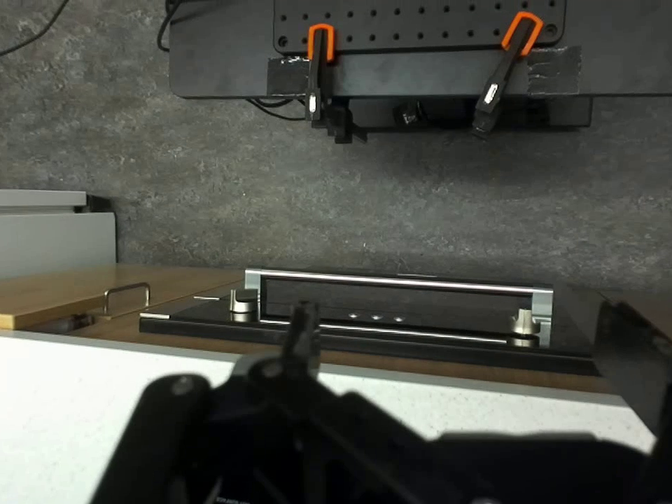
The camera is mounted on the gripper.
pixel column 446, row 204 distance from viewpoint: 130.3 cm
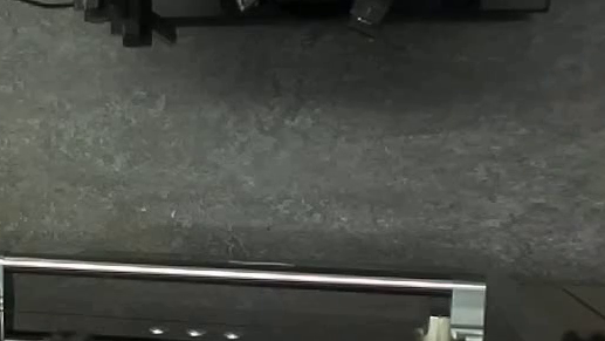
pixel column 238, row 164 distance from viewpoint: 136.2 cm
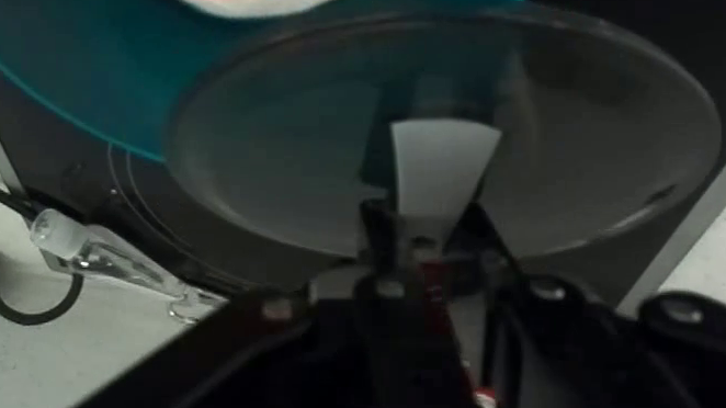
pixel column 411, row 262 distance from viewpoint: 14.0 cm
